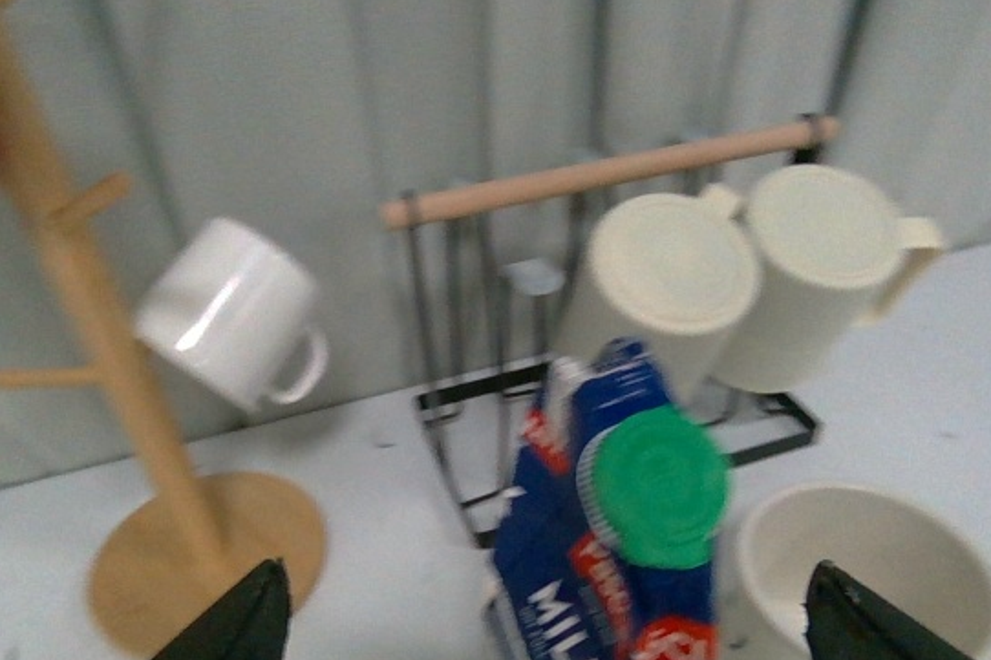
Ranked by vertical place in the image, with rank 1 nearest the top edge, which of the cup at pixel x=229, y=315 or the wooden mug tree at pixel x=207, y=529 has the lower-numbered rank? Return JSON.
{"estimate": "the cup"}
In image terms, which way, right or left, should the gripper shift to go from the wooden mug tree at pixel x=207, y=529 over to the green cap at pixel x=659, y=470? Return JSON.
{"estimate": "right"}
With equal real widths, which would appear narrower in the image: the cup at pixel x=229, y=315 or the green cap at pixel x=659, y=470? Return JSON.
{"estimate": "the cup"}
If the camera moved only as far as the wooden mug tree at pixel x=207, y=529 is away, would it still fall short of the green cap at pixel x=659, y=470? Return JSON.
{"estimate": "no"}
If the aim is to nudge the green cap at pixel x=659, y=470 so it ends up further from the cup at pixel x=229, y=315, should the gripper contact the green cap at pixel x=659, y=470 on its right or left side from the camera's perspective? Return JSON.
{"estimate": "left"}
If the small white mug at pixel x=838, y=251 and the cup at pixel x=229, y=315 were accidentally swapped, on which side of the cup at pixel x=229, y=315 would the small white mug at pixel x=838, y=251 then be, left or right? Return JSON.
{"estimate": "left"}
